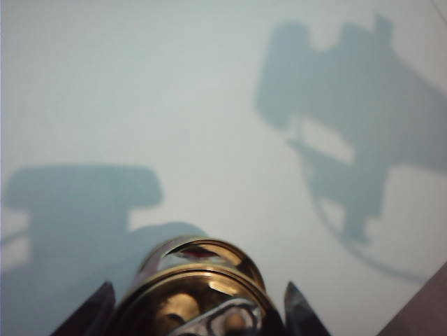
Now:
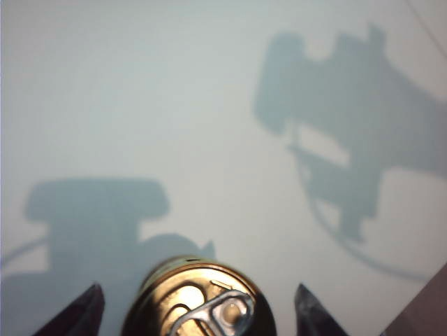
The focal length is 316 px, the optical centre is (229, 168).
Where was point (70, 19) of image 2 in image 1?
out of view
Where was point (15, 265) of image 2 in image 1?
out of view
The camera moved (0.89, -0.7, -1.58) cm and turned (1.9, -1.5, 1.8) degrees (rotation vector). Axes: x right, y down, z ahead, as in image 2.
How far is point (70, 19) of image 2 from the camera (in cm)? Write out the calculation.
Same point in image 1: out of view, so can't triangulate
Estimated depth: about 23.5 cm
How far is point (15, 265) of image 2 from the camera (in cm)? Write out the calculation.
Same point in image 1: out of view, so can't triangulate
Estimated depth: about 19.3 cm
